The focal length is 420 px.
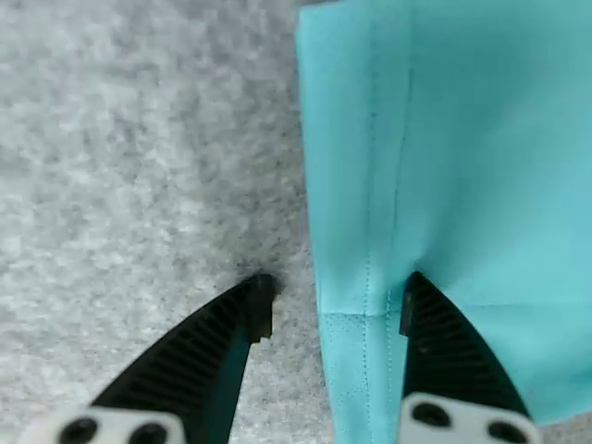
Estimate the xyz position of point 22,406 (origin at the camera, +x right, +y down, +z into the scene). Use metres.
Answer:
(-0.092, 0.066, 0.147)

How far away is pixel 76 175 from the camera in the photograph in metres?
0.10

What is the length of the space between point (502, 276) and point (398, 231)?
3.5 centimetres

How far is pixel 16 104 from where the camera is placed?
0.281 ft

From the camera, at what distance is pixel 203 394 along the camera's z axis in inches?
3.33

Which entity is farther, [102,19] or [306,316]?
[306,316]

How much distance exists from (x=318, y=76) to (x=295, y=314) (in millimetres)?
74

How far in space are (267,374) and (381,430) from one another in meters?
0.05

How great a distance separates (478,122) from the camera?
0.317 ft

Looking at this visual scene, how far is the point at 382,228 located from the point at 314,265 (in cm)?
2.2

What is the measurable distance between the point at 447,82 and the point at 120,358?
0.408ft

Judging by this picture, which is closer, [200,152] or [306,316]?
[200,152]

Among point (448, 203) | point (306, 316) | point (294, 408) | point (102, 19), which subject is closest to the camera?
point (102, 19)

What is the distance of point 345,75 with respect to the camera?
88 mm

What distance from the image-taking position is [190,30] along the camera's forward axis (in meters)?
0.08

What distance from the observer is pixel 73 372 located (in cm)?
13.8

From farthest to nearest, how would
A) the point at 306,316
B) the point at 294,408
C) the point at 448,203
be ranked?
1. the point at 294,408
2. the point at 306,316
3. the point at 448,203

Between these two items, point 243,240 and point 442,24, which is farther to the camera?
point 243,240

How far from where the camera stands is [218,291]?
123mm

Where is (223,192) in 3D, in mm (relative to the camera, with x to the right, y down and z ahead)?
(-15, -6, 103)

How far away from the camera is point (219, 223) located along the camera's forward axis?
0.11 m

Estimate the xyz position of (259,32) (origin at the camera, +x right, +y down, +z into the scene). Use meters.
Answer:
(-0.005, -0.036, 0.082)
